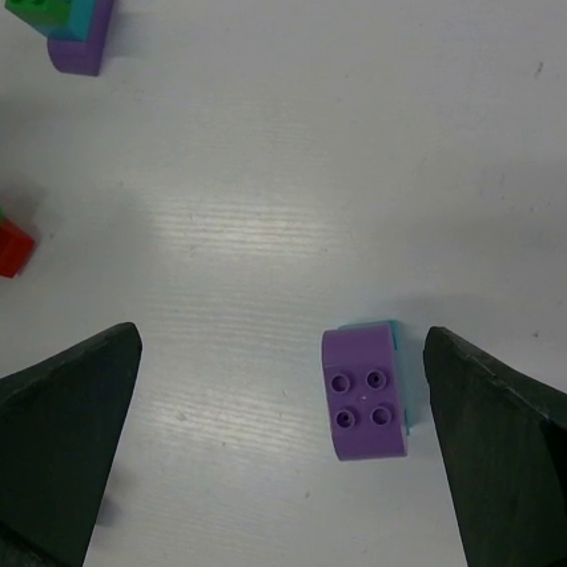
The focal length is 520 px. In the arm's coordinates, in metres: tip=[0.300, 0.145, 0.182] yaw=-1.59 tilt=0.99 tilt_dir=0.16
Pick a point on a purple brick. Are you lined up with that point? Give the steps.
Purple brick: at (360, 354)
Spot straight below the gripper: (344, 332)
Gap right in the image ~ 0.008 m
Gap up in the image ~ -0.010 m
Image right, in the arm's axes = (cos(yaw), sin(yaw)) = (cos(-1.59), sin(-1.59)) = (-0.019, -1.000)
Image up, in the arm's axes = (-sin(yaw), cos(yaw)) = (1.000, -0.019)
Move = gap right * image right + gap up * image up = 0.008 * (-0.019, -1.000) + (-0.010) * (1.000, -0.019) = (-0.010, -0.008) m
New position = tip + move = (0.300, 0.145) + (-0.010, -0.008) = (0.290, 0.137) m
Length of the move = sqrt((-0.010)**2 + (-0.008)**2) = 0.013 m
Lined up (within 0.02 m)? 0.013 < 0.02, so yes
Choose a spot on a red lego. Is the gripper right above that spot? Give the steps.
Red lego: at (8, 249)
Spot straight below the gripper: (344, 332)
Gap right in the image ~ -0.237 m
Gap up in the image ~ 0.052 m
Image right, in the arm's axes = (cos(yaw), sin(yaw)) = (cos(-1.59), sin(-1.59)) = (-0.019, -1.000)
Image up, in the arm's axes = (-sin(yaw), cos(yaw)) = (1.000, -0.019)
Move = gap right * image right + gap up * image up = -0.237 * (-0.019, -1.000) + 0.052 * (1.000, -0.019) = (0.057, 0.236) m
New position = tip + move = (0.300, 0.145) + (0.057, 0.236) = (0.357, 0.381) m
Length of the move = sqrt(0.057**2 + 0.236**2) = 0.243 m
Lined up (within 0.02 m)? 0.243 >= 0.02, so no
